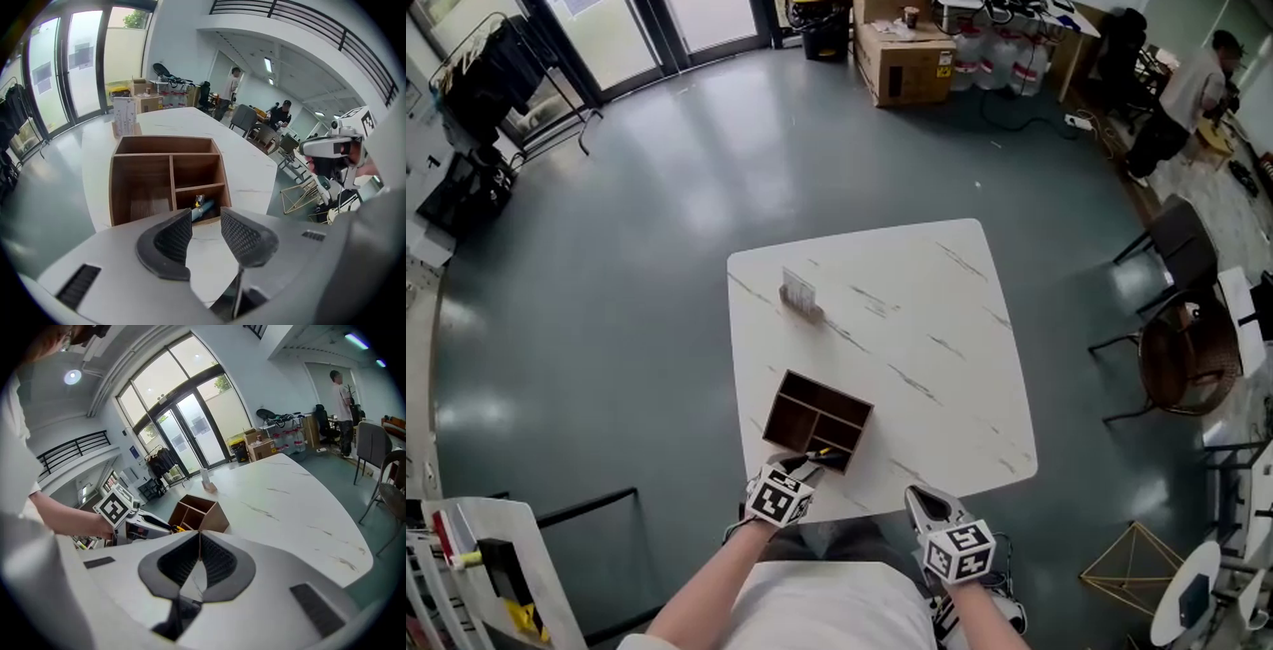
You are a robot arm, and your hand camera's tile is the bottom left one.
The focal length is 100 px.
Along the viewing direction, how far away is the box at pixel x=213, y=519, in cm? approx. 27.4 cm
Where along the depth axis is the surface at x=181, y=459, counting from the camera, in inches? approx. 129.7 in
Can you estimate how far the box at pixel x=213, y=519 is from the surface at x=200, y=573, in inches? approx. 6.6 in
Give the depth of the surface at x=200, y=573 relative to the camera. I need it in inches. approx. 8.8 in
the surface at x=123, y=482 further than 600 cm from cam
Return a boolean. false
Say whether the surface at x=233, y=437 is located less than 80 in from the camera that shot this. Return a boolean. false
